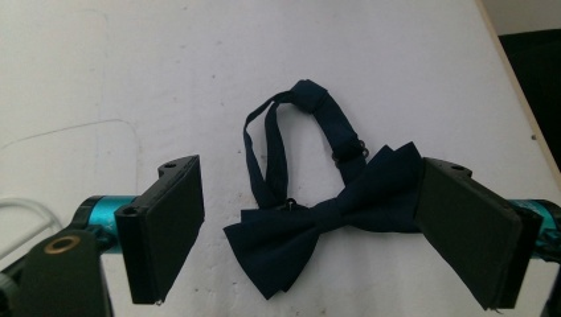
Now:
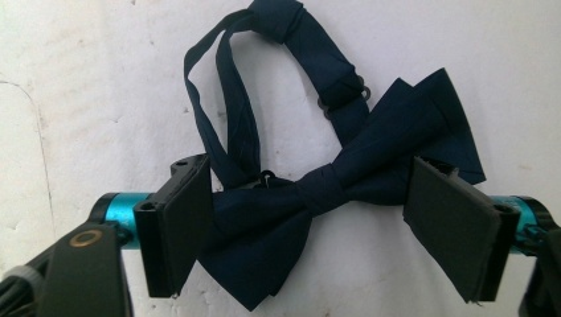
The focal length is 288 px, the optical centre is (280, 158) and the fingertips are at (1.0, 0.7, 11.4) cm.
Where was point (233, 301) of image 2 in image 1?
[255, 292]
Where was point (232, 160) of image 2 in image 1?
[268, 189]
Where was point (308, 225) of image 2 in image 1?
[316, 239]
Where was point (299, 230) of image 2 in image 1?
[309, 241]
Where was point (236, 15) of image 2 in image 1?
[282, 94]
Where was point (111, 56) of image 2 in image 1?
[193, 110]
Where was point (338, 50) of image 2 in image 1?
[347, 122]
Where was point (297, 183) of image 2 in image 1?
[310, 209]
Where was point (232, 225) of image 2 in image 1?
[262, 233]
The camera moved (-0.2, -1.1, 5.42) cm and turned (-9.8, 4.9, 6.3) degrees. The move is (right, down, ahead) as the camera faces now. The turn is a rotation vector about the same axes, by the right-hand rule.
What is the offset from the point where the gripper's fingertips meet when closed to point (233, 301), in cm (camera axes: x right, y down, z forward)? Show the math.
In image 1: (255, 292)
Lens distortion: small
With the camera's turn undone = (255, 292) rotated by (9.8, -4.9, -6.3) degrees = (244, 240)
Disparity in y = 240 − 301 = -61 px
Pixels from centre = 240 − 158 = 82 px
Depth = (focal length × move down − pixels from centre × move ahead) ÷ disparity = (288 × (-1.1) − 82 × 5.42) ÷ (-61) = (-316.8 − 444.44) ÷ (-61) = -761.24 ÷ (-61) = 12.5 cm
Right of the camera = (x − centre x) × depth ÷ focal length = (233 − 280) × 12.5 ÷ 288 = -2.0 cm
Down from the camera = (y − centre y) × depth ÷ focal length = (301 − 158) × 12.5 ÷ 288 = 6.2 cm
Offset = (right, down, depth) − fingertips = (-2.0, 6.2, 12.5) − (1.0, 0.7, 11.4) = (-3.0, 5.5, 1.1) cm
Between the fingers? no
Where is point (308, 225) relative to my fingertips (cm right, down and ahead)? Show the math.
In image 1: (316, 239)
Lens distortion: small
With the camera's turn undone = (316, 239) rotated by (9.8, -4.9, -6.3) degrees = (296, 185)
Disparity in y = 185 − 225 = -40 px
Pixels from centre = 185 − 158 = 27 px
Depth = (focal length × move down − pixels from centre × move ahead) ÷ disparity = (288 × (-1.1) − 27 × 5.42) ÷ (-40) = (-316.8 − 146.34) ÷ (-40) = -463.14 ÷ (-40) = 11.6 cm
Right of the camera = (x − centre x) × depth ÷ focal length = (308 − 280) × 11.6 ÷ 288 = 1.1 cm
Down from the camera = (y − centre y) × depth ÷ focal length = (225 − 158) × 11.6 ÷ 288 = 2.7 cm
Offset = (right, down, depth) − fingertips = (1.1, 2.7, 11.6) − (1.0, 0.7, 11.4) = (0.1, 2.0, 0.2) cm
Between the fingers? no
